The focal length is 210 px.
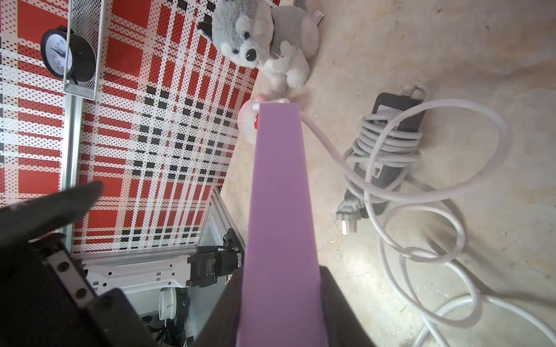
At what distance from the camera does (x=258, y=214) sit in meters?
0.096

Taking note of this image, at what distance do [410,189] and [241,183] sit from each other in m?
0.477

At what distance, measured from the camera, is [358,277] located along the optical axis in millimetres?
328

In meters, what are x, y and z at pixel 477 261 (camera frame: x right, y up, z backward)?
(0.216, -0.089, -0.226)

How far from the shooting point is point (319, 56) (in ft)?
1.467

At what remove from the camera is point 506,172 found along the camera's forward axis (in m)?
0.214

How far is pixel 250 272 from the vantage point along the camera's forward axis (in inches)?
3.22

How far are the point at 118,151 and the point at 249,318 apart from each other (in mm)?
720

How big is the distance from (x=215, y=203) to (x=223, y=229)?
0.129m

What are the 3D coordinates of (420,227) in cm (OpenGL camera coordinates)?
(18.5, -6.5, -27.0)

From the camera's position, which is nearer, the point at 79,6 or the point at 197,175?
the point at 79,6

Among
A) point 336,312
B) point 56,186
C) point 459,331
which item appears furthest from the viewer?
point 56,186

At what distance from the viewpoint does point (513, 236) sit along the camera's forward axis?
20.7 centimetres

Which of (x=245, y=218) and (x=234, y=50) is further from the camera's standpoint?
(x=245, y=218)

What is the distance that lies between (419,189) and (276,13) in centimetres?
38.8

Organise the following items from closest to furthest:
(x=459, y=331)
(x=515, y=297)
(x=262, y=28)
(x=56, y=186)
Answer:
(x=515, y=297) < (x=459, y=331) < (x=262, y=28) < (x=56, y=186)

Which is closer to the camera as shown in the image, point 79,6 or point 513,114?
point 513,114

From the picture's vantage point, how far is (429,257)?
26.0 cm

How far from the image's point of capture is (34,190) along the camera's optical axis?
0.555 m

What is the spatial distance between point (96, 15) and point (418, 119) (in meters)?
0.650

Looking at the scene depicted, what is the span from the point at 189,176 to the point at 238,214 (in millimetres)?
255

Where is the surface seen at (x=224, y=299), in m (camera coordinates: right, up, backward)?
(-0.019, -0.042, -0.076)

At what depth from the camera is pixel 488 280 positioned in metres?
0.218
